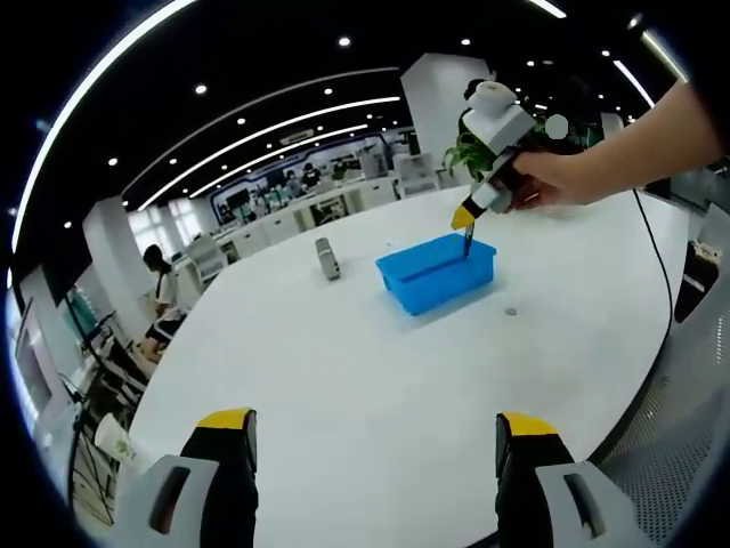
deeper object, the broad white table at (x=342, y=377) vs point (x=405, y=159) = point (x=405, y=159)
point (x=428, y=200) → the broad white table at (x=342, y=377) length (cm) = 90.5
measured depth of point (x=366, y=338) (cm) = 32.4
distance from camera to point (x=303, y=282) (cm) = 54.4
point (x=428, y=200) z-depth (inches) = 38.2
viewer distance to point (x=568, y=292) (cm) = 27.9
